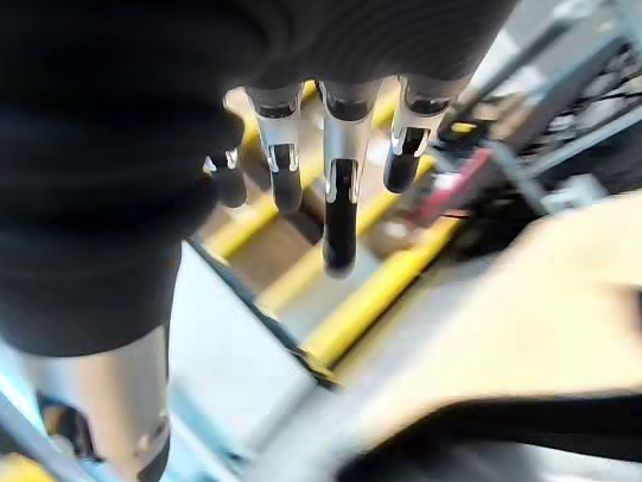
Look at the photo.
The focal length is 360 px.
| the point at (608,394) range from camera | 12.2 cm |
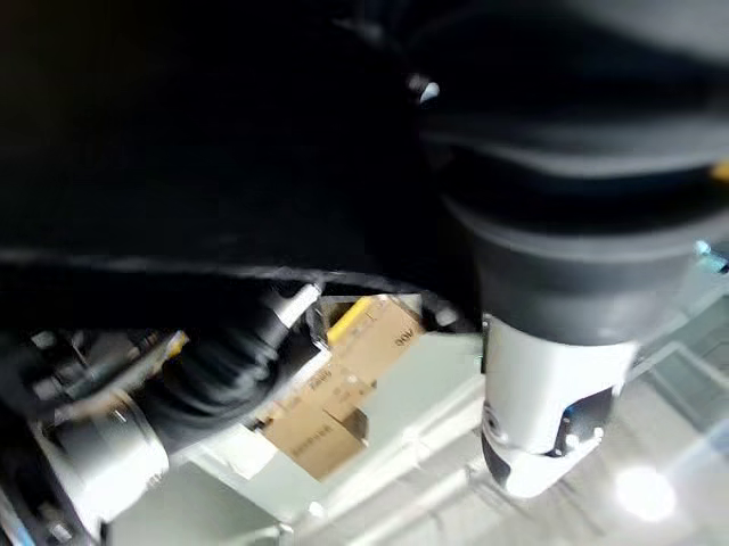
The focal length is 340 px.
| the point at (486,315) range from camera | 10.6 cm |
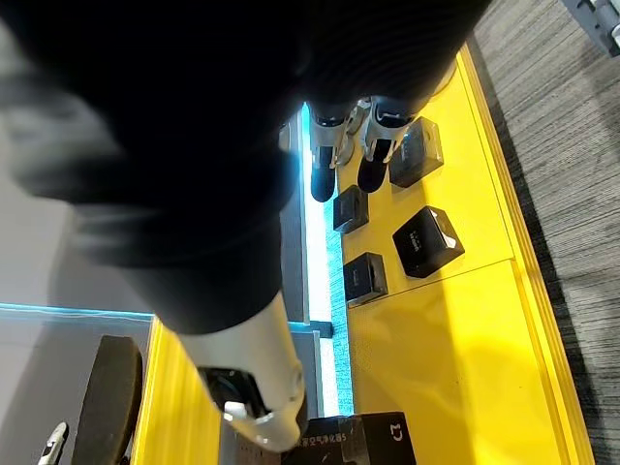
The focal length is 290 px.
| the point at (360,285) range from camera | 66.8 cm |
